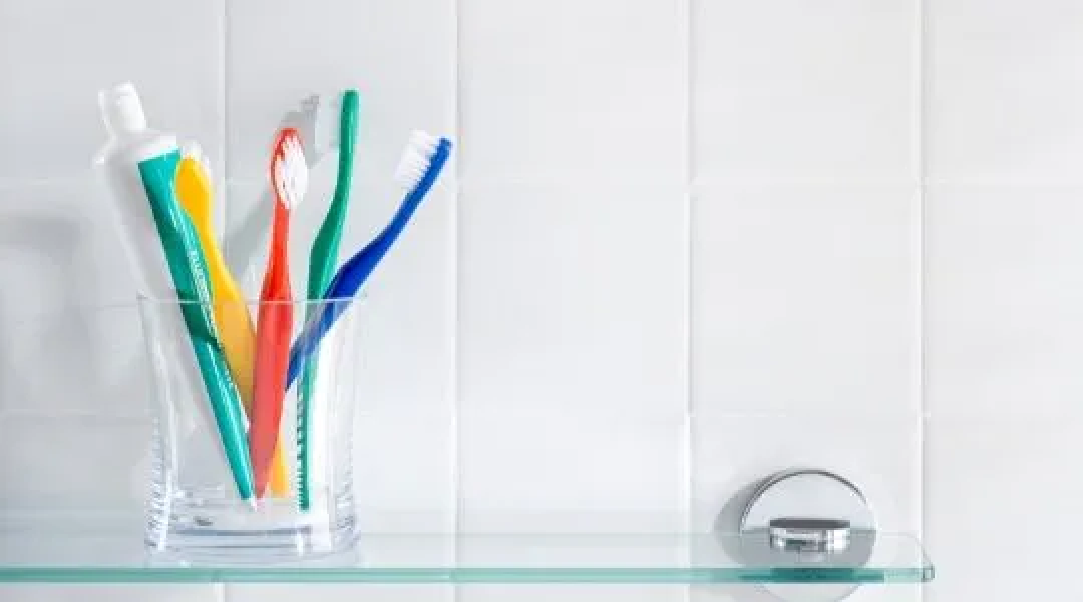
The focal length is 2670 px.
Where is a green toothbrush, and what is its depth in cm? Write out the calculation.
Pixel: (321, 279)
Edges: (301, 508), (349, 91)
Span in the image = √((349 - 301)² + (508 - 91)²) = 420 px
Real span ≈ 18.7 cm
Distance from the camera = focal length · real span / span in the image = 2670 · 18.7 / 420 = 118.9 cm
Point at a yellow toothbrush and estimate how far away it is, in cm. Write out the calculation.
Pixel: (225, 297)
Edges: (185, 153), (281, 494)
Span in the image = √((281 - 185)² + (494 - 153)²) = 354 px
Real span ≈ 15.6 cm
Distance from the camera = focal length · real span / span in the image = 2670 · 15.6 / 354 = 117.7 cm
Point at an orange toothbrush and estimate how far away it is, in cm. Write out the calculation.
Pixel: (273, 310)
Edges: (257, 494), (289, 129)
Span in the image = √((289 - 257)² + (494 - 129)²) = 366 px
Real span ≈ 16.1 cm
Distance from the camera = focal length · real span / span in the image = 2670 · 16.1 / 366 = 117.5 cm
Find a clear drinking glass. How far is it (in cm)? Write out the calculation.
Pixel: (201, 458)
Edges: (247, 560), (251, 304)
Span in the image = √((251 - 247)² + (560 - 304)²) = 256 px
Real span ≈ 11.3 cm
Distance from the camera = focal length · real span / span in the image = 2670 · 11.3 / 256 = 117.9 cm
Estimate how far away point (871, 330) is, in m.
1.26
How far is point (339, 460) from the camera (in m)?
1.19
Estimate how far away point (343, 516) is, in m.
1.19
